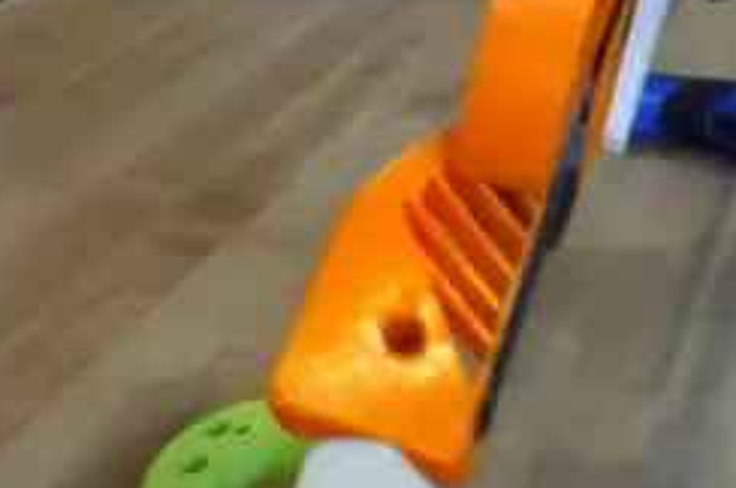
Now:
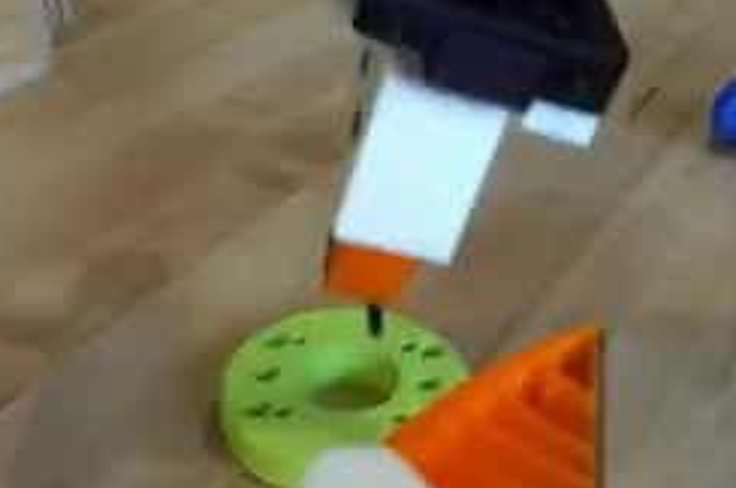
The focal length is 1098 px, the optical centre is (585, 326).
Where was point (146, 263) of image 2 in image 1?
[64, 350]
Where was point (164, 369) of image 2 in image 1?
[93, 455]
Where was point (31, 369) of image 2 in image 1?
out of view
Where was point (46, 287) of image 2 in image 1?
out of view
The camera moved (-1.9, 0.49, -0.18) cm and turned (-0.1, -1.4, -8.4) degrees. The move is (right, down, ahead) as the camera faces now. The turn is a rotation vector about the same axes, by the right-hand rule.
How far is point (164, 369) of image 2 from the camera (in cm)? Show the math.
In image 1: (93, 455)
Lens distortion: small
Without the rotation = (93, 455) rotated by (0.1, 1.4, 8.4) degrees = (112, 381)
Disparity in x = 112 - 164 = -52 px
Pixels from centre = 112 - 585 = -473 px
Depth = (focal length * move right - pixels from centre * move ahead) / disparity = (1098 * (-1.9) - (-473) * (-0.18)) / (-52) = (-2086.2 - 85.14) / (-52) = -2171.34 / (-52) = 41.8 cm
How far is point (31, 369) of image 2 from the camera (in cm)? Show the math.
In image 1: out of view, so can't triangulate
Depth by eye ~ 41.1 cm
